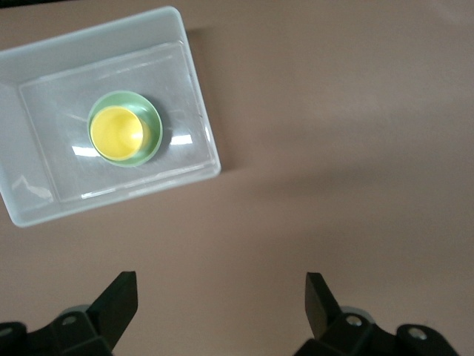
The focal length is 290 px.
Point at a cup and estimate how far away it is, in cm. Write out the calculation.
Pixel: (117, 133)
Edges: (124, 91), (124, 167)
Apparent span = 167 − 91 = 76 px
Actual span ≈ 11.9 cm
Depth = focal length × actual span ÷ apparent span = 290 × 11.9 ÷ 76 = 45.4 cm
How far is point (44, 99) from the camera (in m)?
0.488
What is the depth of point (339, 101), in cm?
50.8
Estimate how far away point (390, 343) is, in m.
0.099
